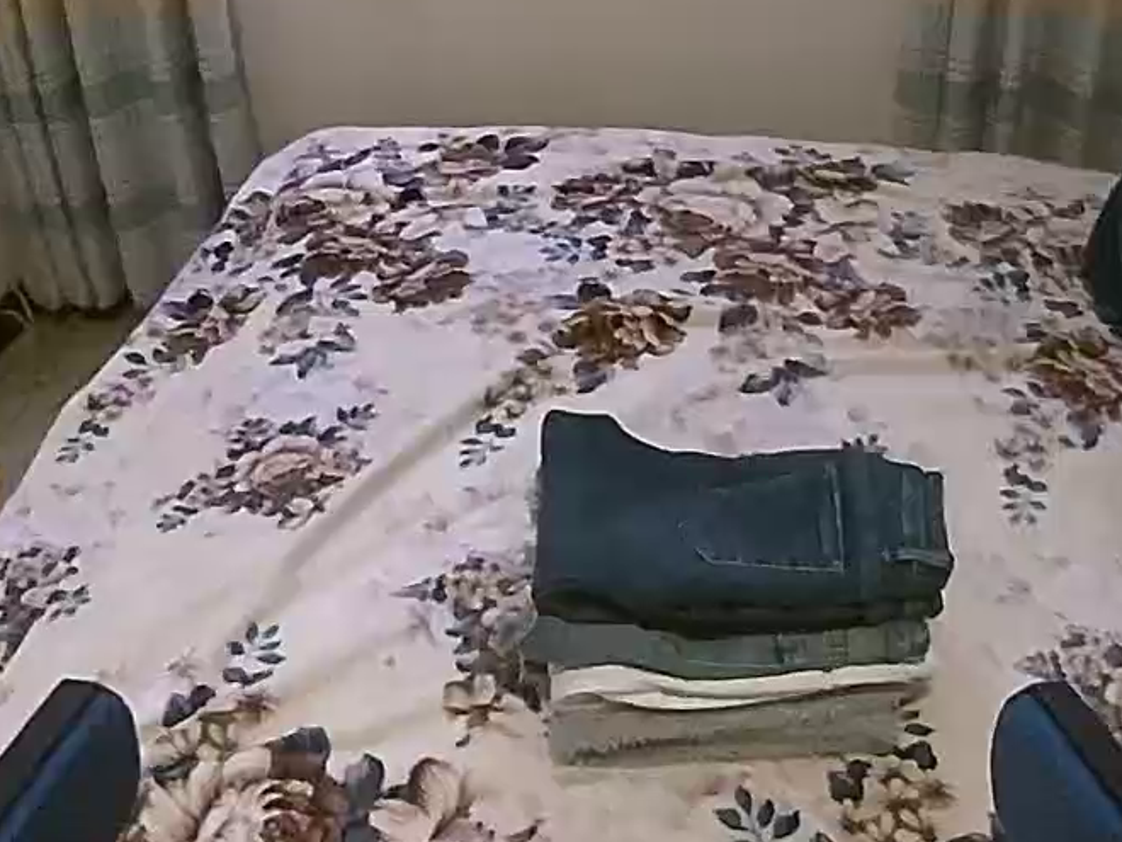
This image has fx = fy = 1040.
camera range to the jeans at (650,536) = 87.0 cm
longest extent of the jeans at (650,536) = 35.4 cm
